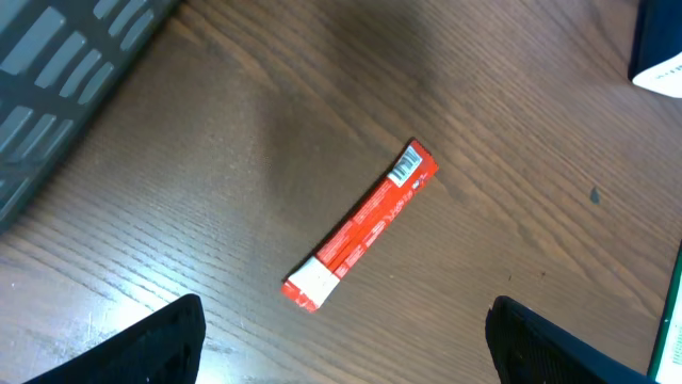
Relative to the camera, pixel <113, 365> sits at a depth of 6.3 cm.
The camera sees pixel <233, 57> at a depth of 24.7 cm.
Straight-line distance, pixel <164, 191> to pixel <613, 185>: 41.1 cm.
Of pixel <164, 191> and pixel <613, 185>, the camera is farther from pixel <613, 185>.
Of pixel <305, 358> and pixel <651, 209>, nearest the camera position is pixel <305, 358>.
